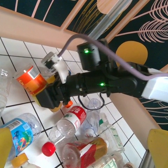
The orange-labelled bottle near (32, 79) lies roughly 283 mm from the fingertips.
